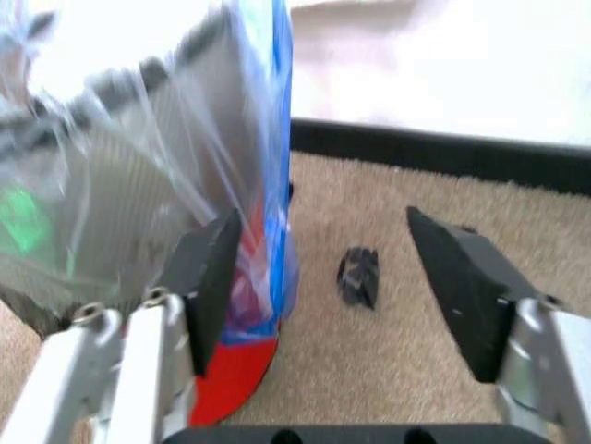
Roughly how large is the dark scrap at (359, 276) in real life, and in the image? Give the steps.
Physical size ≈ 5.1 cm
Edges: (337, 275), (378, 278)
Size in the image = √((378 - 337)² + (278 - 275)²) = 41 px
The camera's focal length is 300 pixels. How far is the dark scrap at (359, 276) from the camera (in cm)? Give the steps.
Depth = focal length · physical size / size in the image = 300 · 5.1 / 41 = 37.3 cm
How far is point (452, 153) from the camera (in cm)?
42.7
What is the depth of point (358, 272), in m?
0.373
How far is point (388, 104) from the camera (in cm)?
43.8
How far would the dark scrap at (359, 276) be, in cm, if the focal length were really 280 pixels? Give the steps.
Depth = focal length · physical size / size in the image = 280 · 5.1 / 41 = 34.8 cm
